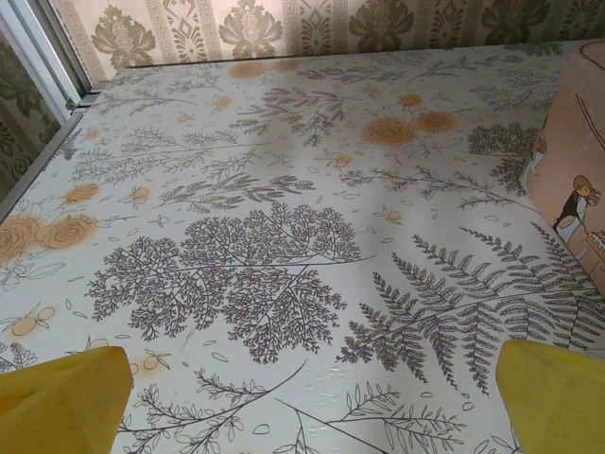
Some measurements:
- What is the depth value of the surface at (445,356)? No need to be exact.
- 17 centimeters
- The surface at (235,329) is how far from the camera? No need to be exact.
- 19 centimeters
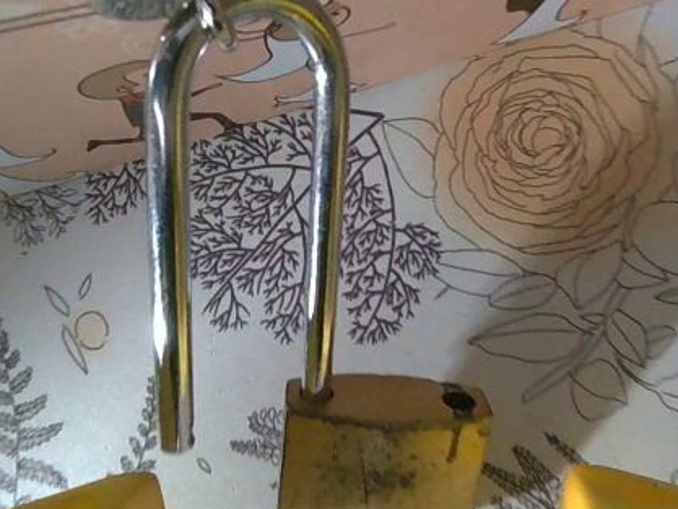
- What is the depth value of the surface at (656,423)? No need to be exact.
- 10 centimeters
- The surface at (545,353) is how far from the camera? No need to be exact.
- 10 centimeters
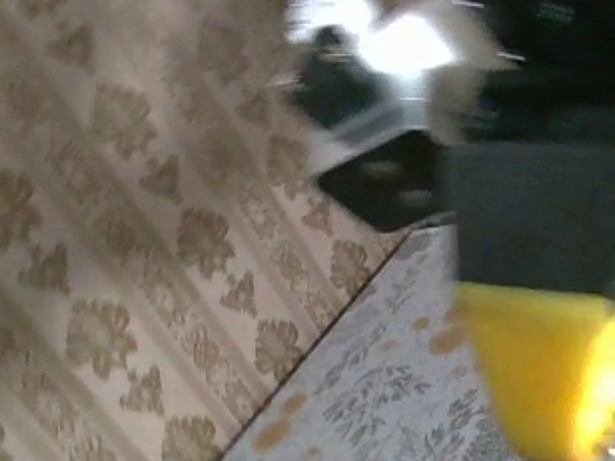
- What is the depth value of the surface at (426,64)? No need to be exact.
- 21 centimeters
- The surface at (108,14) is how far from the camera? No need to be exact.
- 72 centimeters
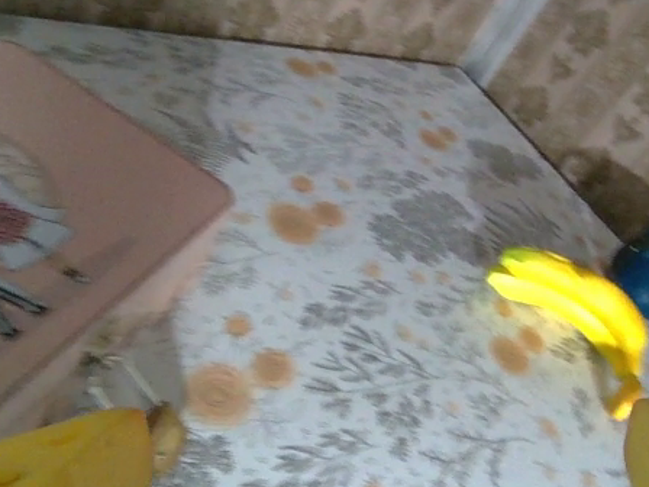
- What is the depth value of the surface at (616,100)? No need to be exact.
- 76 centimeters
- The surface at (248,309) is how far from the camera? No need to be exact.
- 40 centimeters
